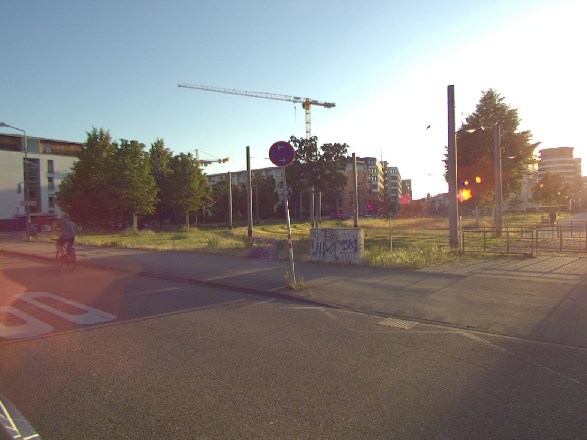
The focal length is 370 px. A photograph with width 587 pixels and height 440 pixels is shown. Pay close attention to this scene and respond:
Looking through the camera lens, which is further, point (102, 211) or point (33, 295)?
point (102, 211)

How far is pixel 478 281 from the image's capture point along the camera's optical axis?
759 centimetres

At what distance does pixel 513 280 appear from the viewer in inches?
294

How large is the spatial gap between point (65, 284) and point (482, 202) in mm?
29221

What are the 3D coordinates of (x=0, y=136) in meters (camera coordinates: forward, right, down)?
(57.94, -45.14, -12.58)

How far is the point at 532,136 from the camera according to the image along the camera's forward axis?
27113 millimetres

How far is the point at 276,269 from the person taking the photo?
10.2m

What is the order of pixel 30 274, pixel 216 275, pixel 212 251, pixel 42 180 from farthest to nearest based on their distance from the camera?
pixel 42 180 > pixel 212 251 > pixel 30 274 > pixel 216 275

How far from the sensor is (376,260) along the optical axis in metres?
10.3

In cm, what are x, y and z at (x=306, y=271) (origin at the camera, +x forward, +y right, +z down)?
(977, 36, 130)

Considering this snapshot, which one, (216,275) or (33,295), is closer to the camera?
(33,295)

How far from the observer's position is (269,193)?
213 ft

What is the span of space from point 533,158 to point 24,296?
3115 centimetres

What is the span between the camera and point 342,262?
35.1 ft

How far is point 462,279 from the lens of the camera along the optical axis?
783cm

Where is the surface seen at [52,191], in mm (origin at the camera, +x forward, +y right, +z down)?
(63285, -40494, -4713)

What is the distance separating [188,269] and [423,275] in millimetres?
6450

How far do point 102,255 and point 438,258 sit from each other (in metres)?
13.5

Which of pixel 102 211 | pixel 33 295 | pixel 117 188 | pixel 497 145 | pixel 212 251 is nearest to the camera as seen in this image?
pixel 33 295

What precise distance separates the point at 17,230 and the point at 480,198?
5365cm

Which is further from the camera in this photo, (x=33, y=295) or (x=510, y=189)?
(x=510, y=189)

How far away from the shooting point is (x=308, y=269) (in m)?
10.1

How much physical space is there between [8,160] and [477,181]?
66.1 metres
